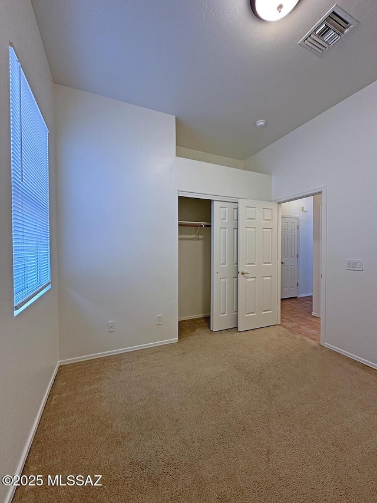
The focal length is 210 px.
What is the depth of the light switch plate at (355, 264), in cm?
249.2
